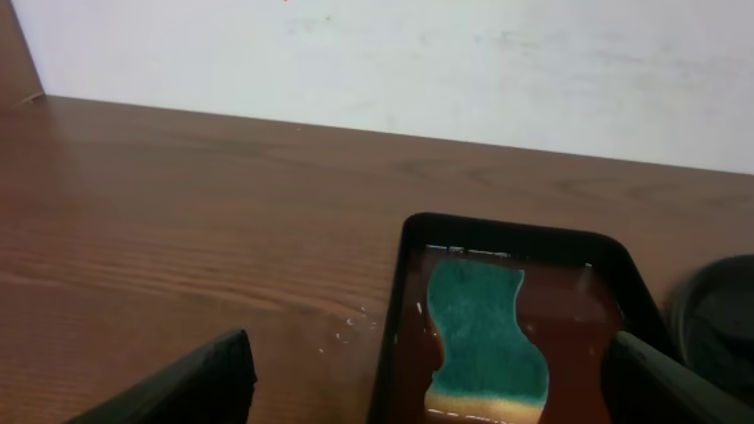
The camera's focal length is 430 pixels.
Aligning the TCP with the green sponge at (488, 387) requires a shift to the right.
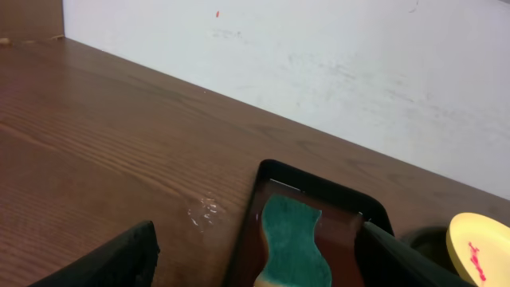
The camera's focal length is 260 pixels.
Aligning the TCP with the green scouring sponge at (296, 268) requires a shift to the right.
